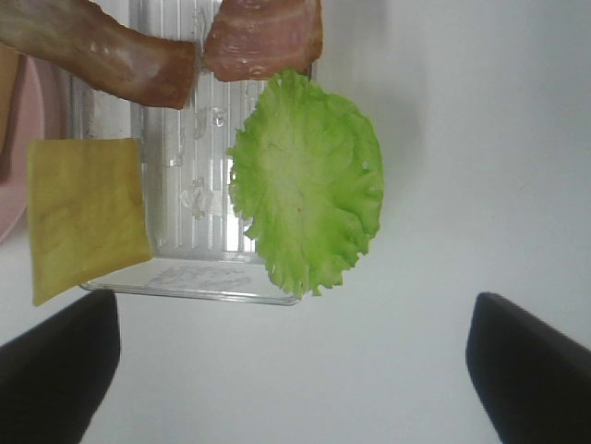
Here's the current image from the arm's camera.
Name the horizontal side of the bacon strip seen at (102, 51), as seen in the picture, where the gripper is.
right

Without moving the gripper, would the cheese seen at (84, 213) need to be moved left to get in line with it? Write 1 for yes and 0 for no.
0

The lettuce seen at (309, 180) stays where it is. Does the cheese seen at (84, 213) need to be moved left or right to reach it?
right

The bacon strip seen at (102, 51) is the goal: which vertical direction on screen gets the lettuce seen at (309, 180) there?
up

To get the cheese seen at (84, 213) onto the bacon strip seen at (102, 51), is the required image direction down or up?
up

